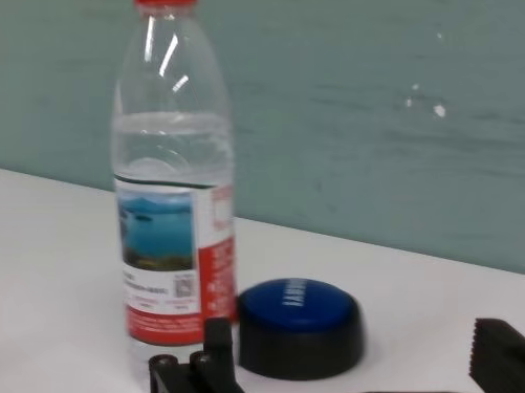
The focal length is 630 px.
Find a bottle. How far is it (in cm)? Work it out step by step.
Position in the image: (172, 123)
Edges: (116, 182), (232, 181)
Size in pixels = sqrt((232 - 116)^2 + (182 - 181)^2) = 116 px
Actual size ≈ 5.9 cm
Depth = focal length * actual size / size in pixels = 630 * 5.9 / 116 = 32.0 cm
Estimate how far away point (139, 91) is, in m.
0.307
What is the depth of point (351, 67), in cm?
55.6
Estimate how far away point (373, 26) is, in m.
0.534
